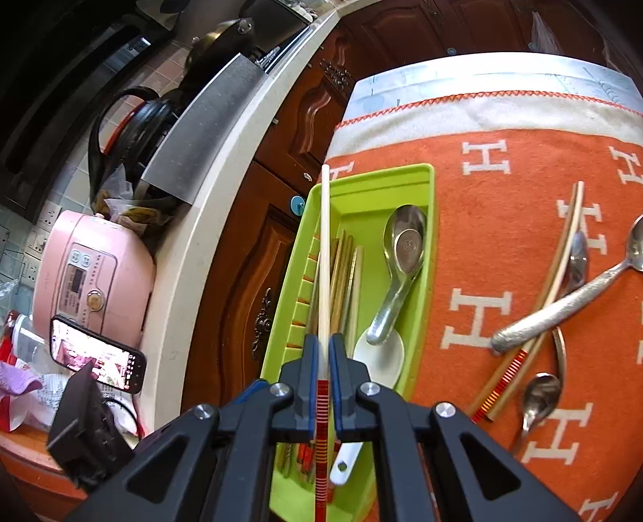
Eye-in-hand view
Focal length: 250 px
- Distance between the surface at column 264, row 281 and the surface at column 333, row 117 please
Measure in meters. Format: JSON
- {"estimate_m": 0.426}
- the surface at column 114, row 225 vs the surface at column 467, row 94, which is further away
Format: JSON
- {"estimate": "surface at column 114, row 225"}
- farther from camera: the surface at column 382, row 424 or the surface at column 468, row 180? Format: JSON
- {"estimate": "surface at column 468, row 180"}
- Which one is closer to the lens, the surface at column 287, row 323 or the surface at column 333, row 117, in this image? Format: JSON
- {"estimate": "surface at column 287, row 323"}
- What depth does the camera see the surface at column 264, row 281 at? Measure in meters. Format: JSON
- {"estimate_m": 0.377}
